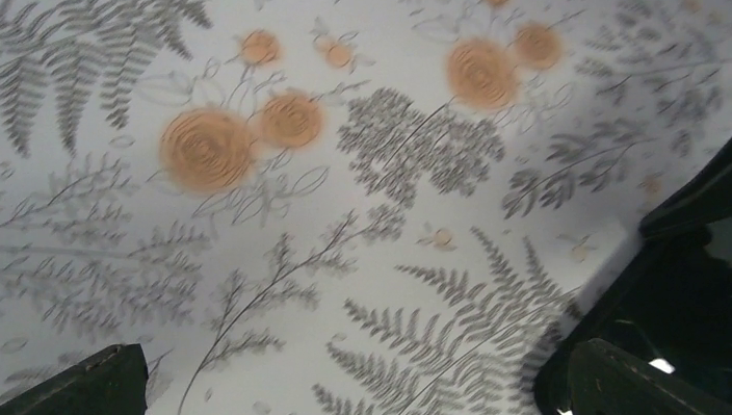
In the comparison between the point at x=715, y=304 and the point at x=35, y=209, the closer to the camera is the point at x=35, y=209.
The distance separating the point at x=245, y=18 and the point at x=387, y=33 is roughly 7 centimeters.
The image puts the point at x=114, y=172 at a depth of 19 centimeters.
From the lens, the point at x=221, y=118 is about 20 centimeters away.
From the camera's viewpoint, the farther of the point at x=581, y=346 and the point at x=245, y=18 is the point at x=245, y=18.
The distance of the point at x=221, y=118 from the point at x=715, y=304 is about 27 centimeters.
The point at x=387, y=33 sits 23 centimeters from the camera.
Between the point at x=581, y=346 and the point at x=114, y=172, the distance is 18 centimeters.
